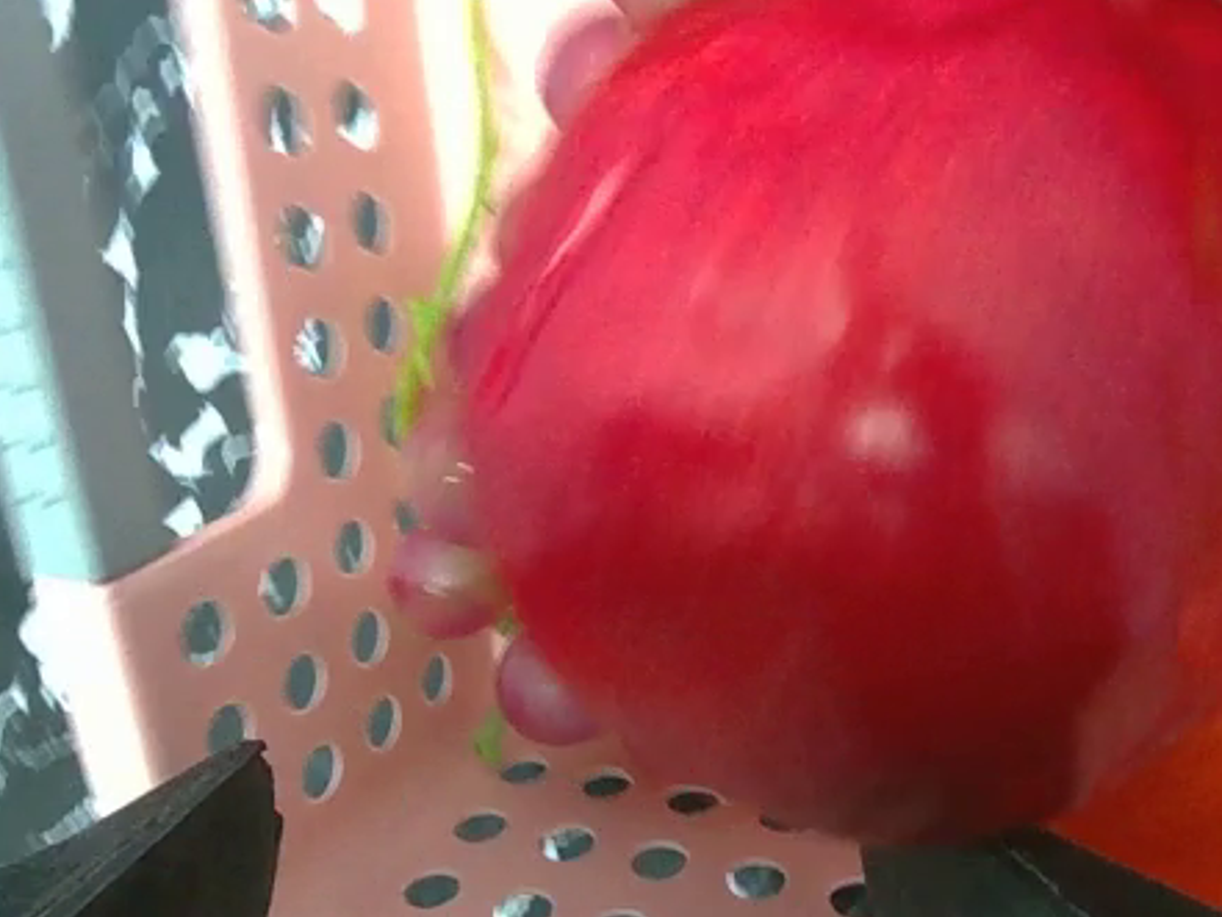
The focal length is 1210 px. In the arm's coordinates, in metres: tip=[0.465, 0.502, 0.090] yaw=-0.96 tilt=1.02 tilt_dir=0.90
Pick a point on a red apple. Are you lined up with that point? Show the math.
Red apple: pixel (901, 375)
Where the gripper would land if lowered vertically: (717, 747)
Offset right in the picture ≈ 0.049 m
Offset up in the picture ≈ 0.030 m
Picture right, in the arm's axes = (cos(yaw), sin(yaw)) = (cos(-0.96), sin(-0.96)) = (0.574, -0.819)
Picture up, in the arm's axes = (-sin(yaw), cos(yaw)) = (0.819, 0.574)
Move = offset right × picture right + offset up × picture up = 0.049 × (0.574, -0.819) + 0.030 × (0.819, 0.574) = (0.053, -0.023) m
Target = tip + move = (0.465, 0.502) + (0.053, -0.023) = (0.518, 0.479) m
Distance to move = √(0.053² + (-0.023)²) = 0.058 m
Lined up (within 0.02 m)? 0.058 ≥ 0.02, so no
